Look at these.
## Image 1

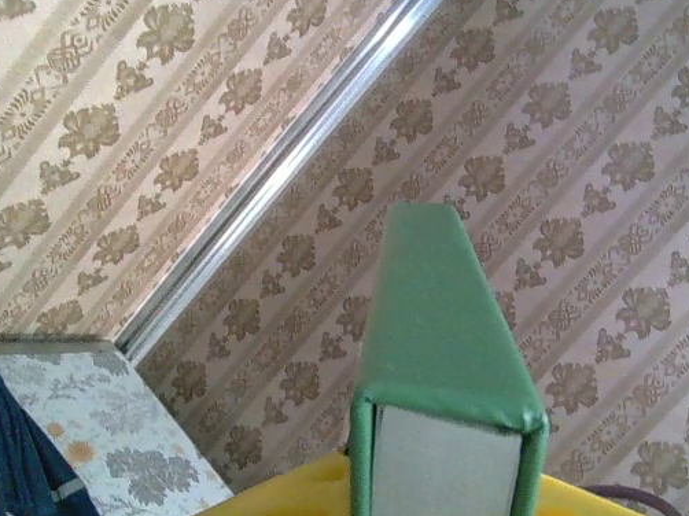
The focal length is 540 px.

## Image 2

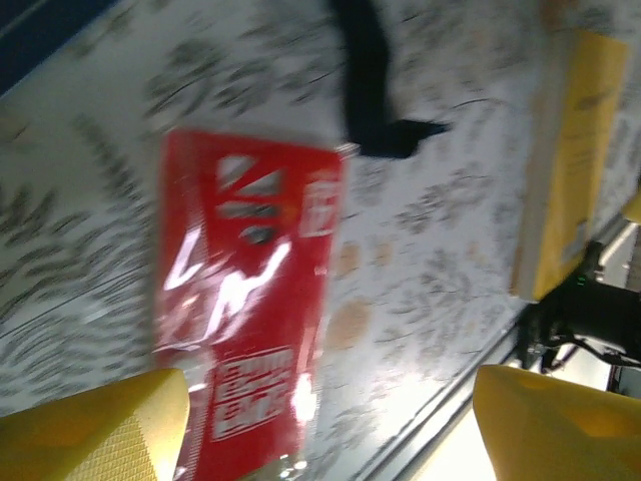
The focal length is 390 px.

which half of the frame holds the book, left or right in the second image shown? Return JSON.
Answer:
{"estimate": "right"}
